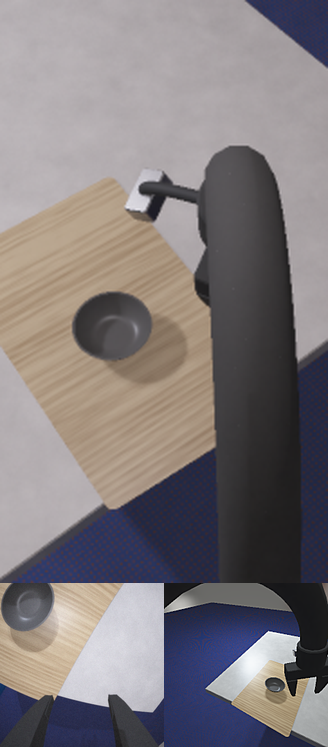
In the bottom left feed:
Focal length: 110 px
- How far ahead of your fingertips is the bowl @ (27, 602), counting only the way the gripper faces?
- approx. 9.2 centimetres
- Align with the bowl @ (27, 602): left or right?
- left
